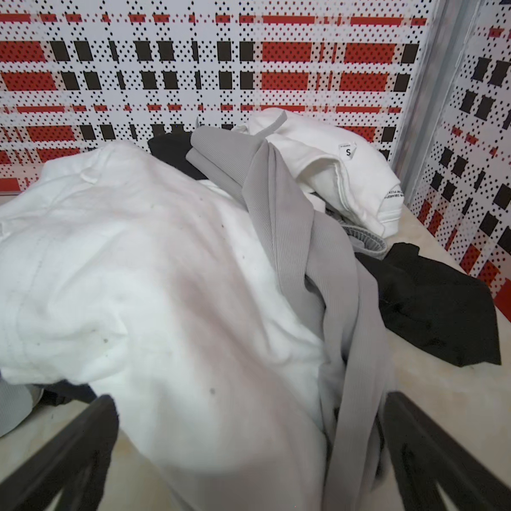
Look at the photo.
Would lining up on the cloth at (326, 284) mean heading right?
Answer: Yep.
The cloth at (326, 284): how far in front of the fingers, along the direction the hand points?
Answer: 7.0 cm.
